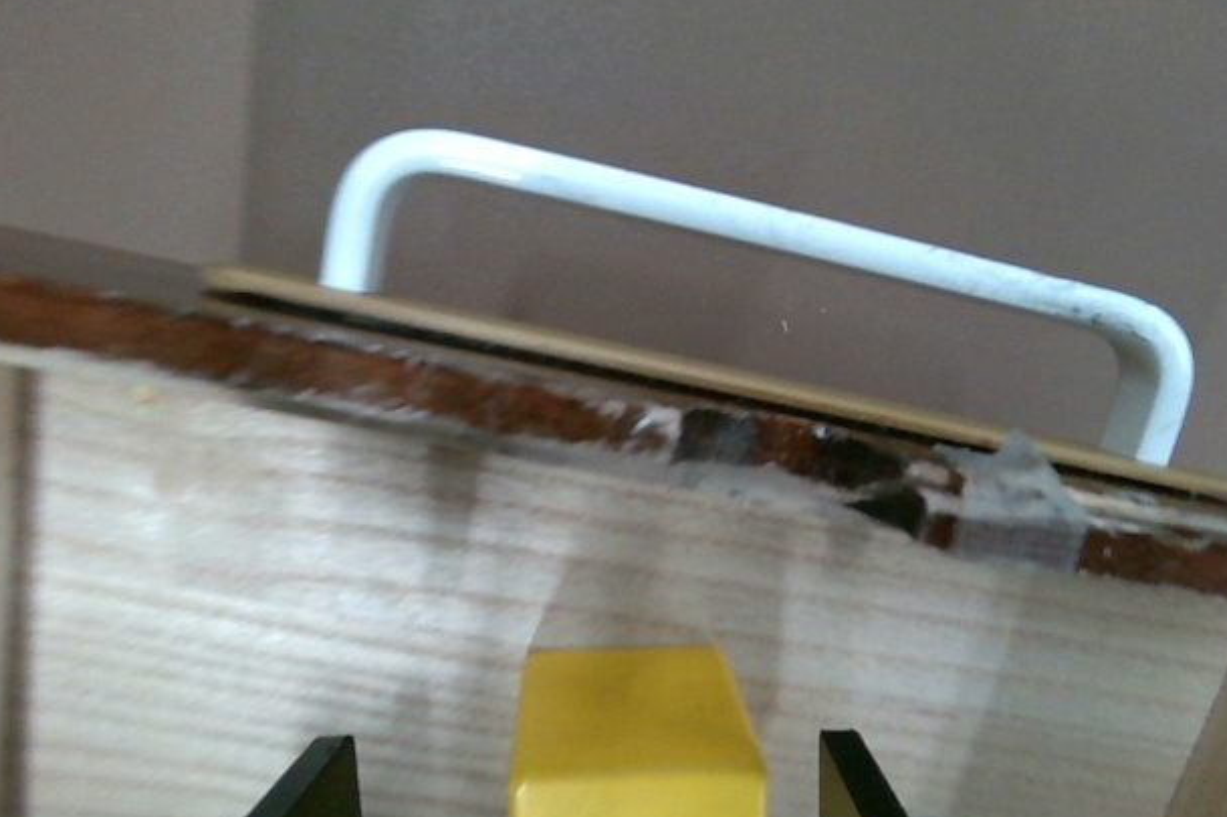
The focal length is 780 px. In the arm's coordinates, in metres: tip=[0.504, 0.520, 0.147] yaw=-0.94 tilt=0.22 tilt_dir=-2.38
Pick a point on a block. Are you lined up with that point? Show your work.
Block: pixel (638, 793)
Where the gripper would land: (591, 747)
Error right in the picture ≈ 0.009 m
Error up in the picture ≈ 0.009 m (measured in the arm's xy plane; from this camera angle, the point appears below the landing spot)
Picture right, in the arm's axes = (cos(yaw), sin(yaw)) = (cos(-0.94), sin(-0.94)) = (0.590, -0.808)
Picture up, in the arm's axes = (-sin(yaw), cos(yaw)) = (0.808, 0.590)
Move = error right × picture right + error up × picture up = 0.009 × (0.590, -0.808) + 0.009 × (0.808, 0.590) = (0.013, -0.002) m
Goal = tip + move = (0.504, 0.520) + (0.013, -0.002) = (0.517, 0.518) m
Length of the move = √(0.013² + (-0.002)²) = 0.013 m
Lined up (within 0.02 m)? 0.013 < 0.02, so yes
